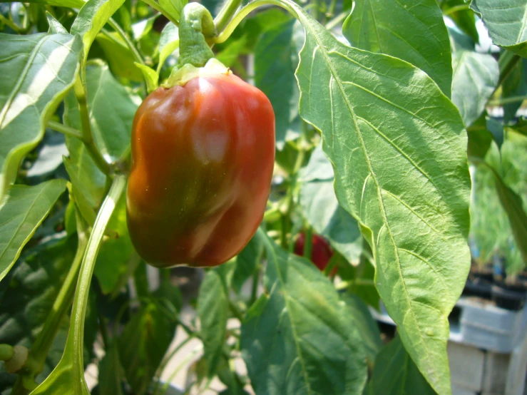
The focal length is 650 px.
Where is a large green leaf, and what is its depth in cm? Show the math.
Pixel: (279, 75)
Endpoints: (276, 26), (282, 147)
Span in the image = sqrt((282 - 276)**2 + (147 - 26)**2) = 121 px
Physical span ~ 7.5 cm
Distance from the camera = focal length * physical span / span in the image = 650 * 7.5 / 121 = 40.3 cm
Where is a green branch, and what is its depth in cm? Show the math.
Pixel: (88, 127)
Endpoints: (77, 78), (105, 174)
Span in the image = sqrt((105 - 77)**2 + (174 - 78)**2) = 100 px
Physical span ~ 4.1 cm
Distance from the camera = focal length * physical span / span in the image = 650 * 4.1 / 100 = 26.6 cm
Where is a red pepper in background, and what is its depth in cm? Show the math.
Pixel: (316, 250)
Endpoints: (298, 236), (336, 268)
Span in the image = sqrt((336 - 298)**2 + (268 - 236)**2) = 50 px
Physical span ~ 4.2 cm
Distance from the camera = focal length * physical span / span in the image = 650 * 4.2 / 50 = 54.6 cm
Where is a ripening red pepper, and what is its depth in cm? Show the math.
Pixel: (199, 158)
Endpoints: (190, 265), (207, 11)
Span in the image = sqrt((207 - 190)**2 + (265 - 11)**2) = 255 px
Physical span ~ 10.2 cm
Distance from the camera = focal length * physical span / span in the image = 650 * 10.2 / 255 = 26.0 cm
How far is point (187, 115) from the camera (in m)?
0.25
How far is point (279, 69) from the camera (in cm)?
40.2
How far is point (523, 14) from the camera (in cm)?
26.2
